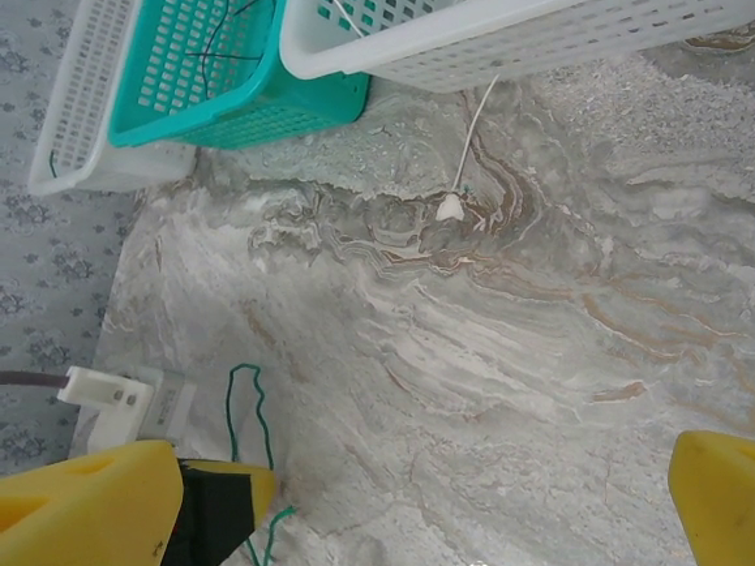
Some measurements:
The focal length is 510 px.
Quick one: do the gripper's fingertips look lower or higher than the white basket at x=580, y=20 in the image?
lower
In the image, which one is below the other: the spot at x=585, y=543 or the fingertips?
the spot at x=585, y=543
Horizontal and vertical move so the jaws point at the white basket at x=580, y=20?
6.9 cm right, 7.6 cm up
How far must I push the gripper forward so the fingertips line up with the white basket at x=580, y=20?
17.2 cm
